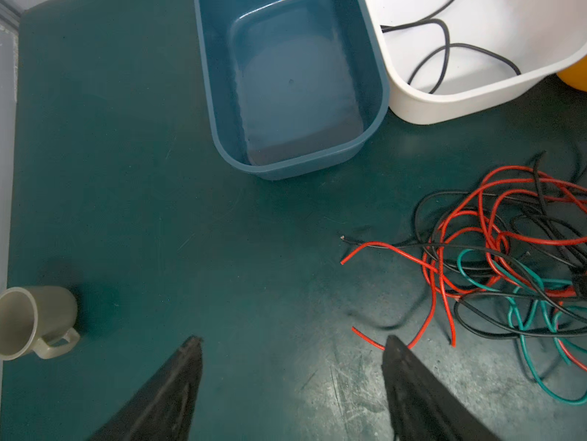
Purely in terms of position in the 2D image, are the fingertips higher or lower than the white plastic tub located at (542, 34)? lower
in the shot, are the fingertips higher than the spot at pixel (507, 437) yes
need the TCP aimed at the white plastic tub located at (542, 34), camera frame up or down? up
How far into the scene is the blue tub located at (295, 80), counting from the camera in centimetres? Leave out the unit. 29.9
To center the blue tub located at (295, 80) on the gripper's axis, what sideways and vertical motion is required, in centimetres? 1.1 to the right and 8.7 up
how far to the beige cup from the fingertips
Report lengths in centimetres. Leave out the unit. 30.8
